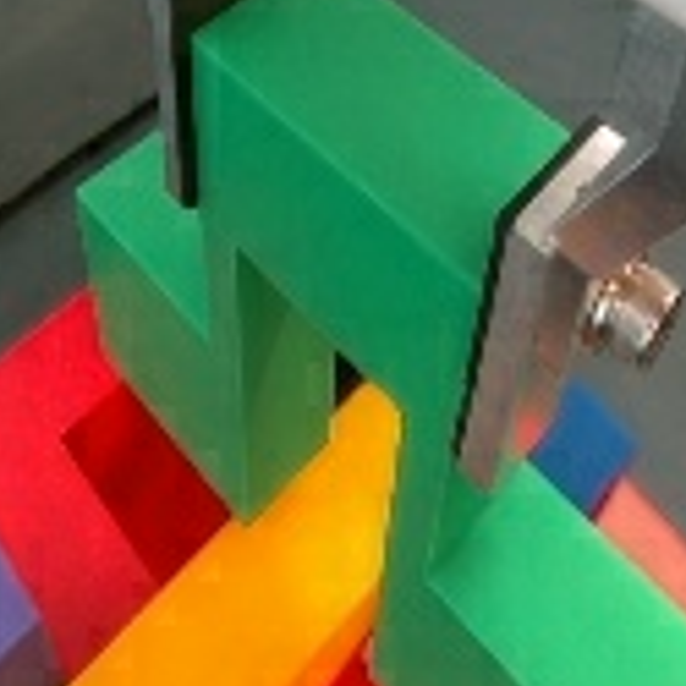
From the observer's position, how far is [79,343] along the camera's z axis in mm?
287

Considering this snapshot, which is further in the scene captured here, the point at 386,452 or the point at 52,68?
the point at 52,68

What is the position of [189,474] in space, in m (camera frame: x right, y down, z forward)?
(-0.057, 0.037, 0.315)

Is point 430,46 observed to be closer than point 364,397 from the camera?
Yes

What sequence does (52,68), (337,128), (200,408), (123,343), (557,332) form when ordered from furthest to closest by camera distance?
(52,68) → (123,343) → (200,408) → (337,128) → (557,332)

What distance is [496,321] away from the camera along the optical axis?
0.117 m

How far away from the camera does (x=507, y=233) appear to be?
11.2cm

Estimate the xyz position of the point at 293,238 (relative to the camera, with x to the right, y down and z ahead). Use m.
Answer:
(-0.009, -0.013, 0.151)

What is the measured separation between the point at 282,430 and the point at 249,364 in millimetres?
27

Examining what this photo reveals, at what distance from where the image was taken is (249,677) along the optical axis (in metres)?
0.210

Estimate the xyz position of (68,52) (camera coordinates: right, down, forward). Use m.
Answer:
(-0.123, -0.097, 0.388)

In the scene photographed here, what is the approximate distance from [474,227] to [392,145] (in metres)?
0.018

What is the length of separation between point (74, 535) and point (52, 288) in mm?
133

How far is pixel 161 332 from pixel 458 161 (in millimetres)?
98

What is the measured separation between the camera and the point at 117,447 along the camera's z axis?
30.0 centimetres

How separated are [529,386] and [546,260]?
18 mm

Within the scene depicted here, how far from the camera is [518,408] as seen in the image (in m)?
0.124

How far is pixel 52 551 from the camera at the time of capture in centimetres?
25.1

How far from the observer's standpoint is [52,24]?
0.383 metres

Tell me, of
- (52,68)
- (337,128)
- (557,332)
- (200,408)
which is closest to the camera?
(557,332)

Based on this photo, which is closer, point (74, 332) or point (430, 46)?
point (430, 46)

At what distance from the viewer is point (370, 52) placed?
0.150 m

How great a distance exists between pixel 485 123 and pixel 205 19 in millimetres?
50
